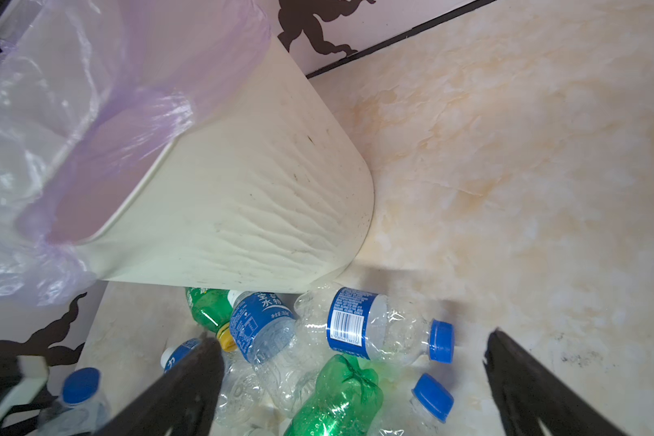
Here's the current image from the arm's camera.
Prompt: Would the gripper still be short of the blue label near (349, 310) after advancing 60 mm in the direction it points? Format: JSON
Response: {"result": true}

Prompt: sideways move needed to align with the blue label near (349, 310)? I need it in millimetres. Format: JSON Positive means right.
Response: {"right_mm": -1}

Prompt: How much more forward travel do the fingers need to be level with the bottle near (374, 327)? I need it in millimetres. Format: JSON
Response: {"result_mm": 107}

